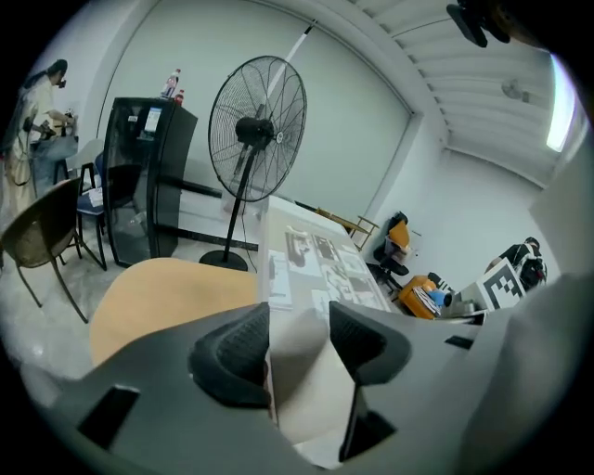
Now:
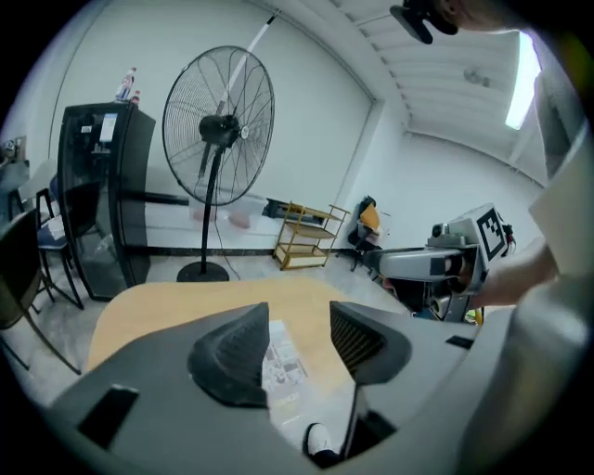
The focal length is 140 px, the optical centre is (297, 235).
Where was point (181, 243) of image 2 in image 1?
[209, 231]
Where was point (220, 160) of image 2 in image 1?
[253, 160]
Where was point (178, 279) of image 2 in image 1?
[200, 261]
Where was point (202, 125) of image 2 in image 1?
[239, 126]
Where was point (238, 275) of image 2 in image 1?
[257, 269]
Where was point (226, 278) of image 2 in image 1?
[245, 269]
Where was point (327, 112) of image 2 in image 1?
[364, 123]
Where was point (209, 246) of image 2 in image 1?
[234, 237]
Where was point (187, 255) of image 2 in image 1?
[213, 243]
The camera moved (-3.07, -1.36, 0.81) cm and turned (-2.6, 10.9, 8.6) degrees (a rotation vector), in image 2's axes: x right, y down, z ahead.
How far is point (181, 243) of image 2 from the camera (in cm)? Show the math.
In image 1: (209, 231)
Lens distortion: too large to triangulate
Depth ≈ 98.6 cm
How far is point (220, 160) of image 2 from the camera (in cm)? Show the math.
In image 1: (253, 160)
Lens distortion: too large to triangulate
Depth ≈ 64.9 cm
